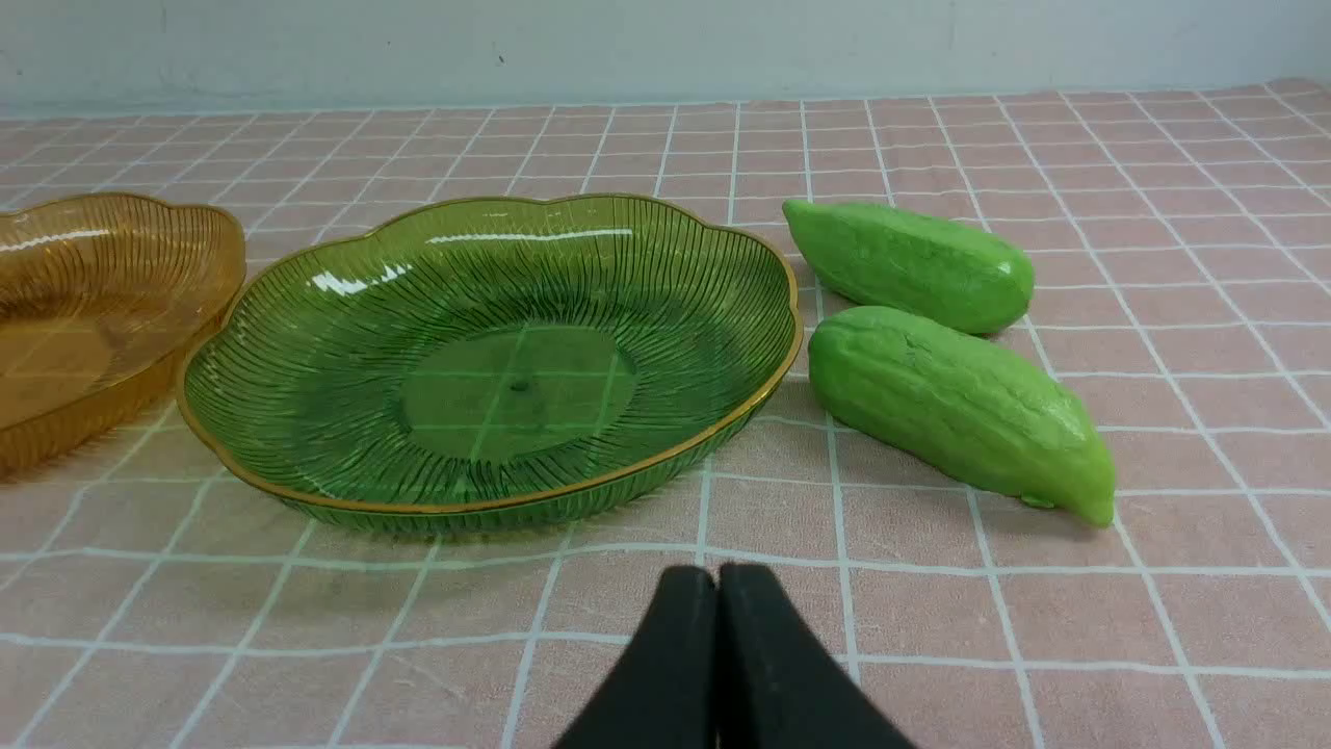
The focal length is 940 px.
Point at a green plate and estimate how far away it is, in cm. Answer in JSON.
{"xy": [271, 376], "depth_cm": 39.9}
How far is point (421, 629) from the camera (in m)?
0.301
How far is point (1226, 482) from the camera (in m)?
0.348
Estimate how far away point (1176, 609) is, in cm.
29.9
